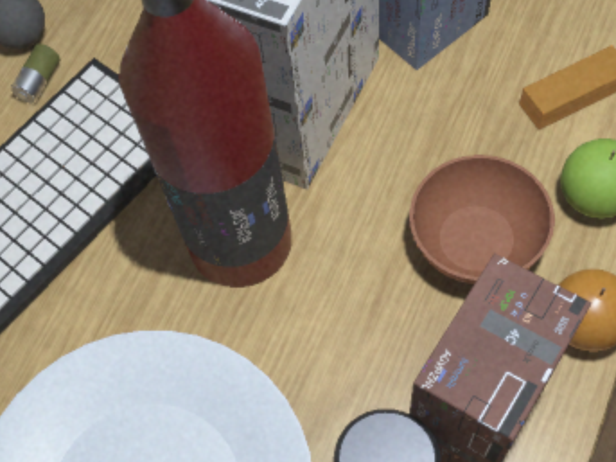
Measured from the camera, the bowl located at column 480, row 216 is 757mm away.
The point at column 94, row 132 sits 807mm from the camera.
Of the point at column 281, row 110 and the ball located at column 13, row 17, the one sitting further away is the ball located at column 13, row 17.
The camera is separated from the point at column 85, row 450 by 686mm.
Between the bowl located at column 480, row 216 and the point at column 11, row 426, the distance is 410mm.
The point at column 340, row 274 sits 746mm from the camera.
